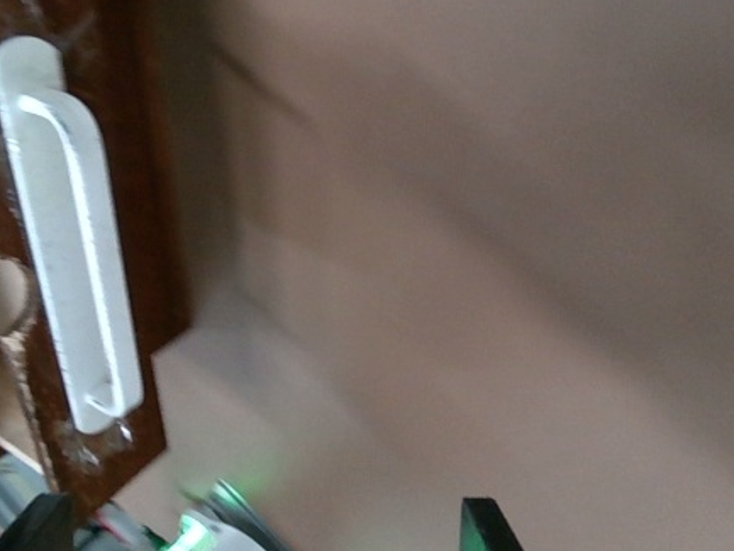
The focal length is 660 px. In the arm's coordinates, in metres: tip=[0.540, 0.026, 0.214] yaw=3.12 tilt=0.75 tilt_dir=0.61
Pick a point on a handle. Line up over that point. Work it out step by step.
Handle: pixel (70, 248)
Going straight down, the gripper lands at: (558, 169)
Error right in the picture ≈ -0.178 m
Error up in the picture ≈ -0.032 m
Picture right, in the arm's axes = (cos(yaw), sin(yaw)) = (cos(3.12), sin(3.12)) = (-1.000, 0.022)
Picture up, in the arm's axes = (-sin(yaw), cos(yaw)) = (-0.022, -1.000)
Move = error right × picture right + error up × picture up = -0.178 × (-1.000, 0.022) + (-0.032) × (-0.022, -1.000) = (0.179, 0.028) m
New position = tip + move = (0.540, 0.026) + (0.179, 0.028) = (0.719, 0.054) m
Length of the move = √(0.179² + 0.028²) = 0.181 m
Lined up to begin with (within 0.02 m)? 0.181 ≥ 0.02, so no
